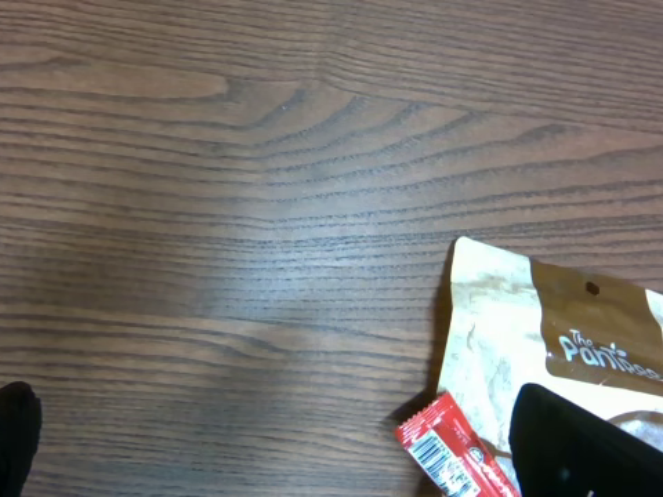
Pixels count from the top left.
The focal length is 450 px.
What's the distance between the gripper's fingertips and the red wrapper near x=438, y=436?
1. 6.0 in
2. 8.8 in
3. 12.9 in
1
